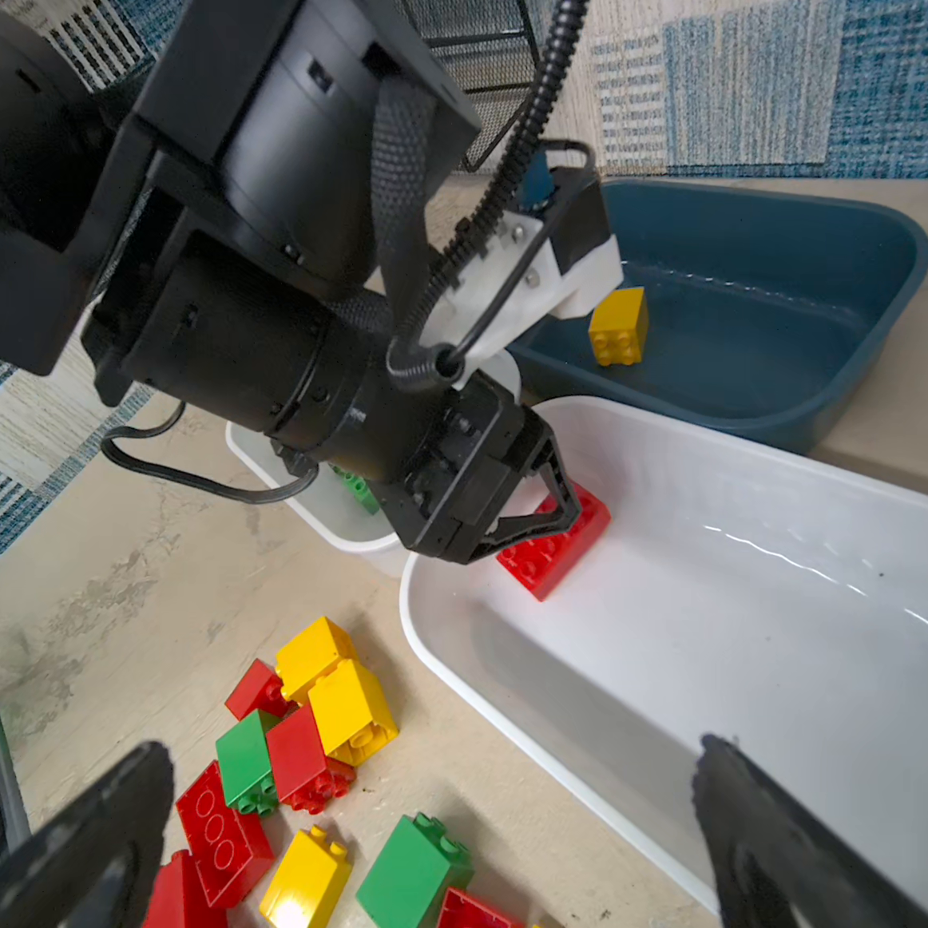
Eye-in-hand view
1. The blue tub located at (781,281) or the yellow lego located at (312,873): which is farther from the fingertips of the gripper?
the blue tub
2. Camera directions only: what left/right, up/down and forward/back move takes the green lego located at (424,863) to the yellow lego located at (312,873)? Measure in cm.
5.9 cm left; 2.8 cm down; 3.4 cm forward
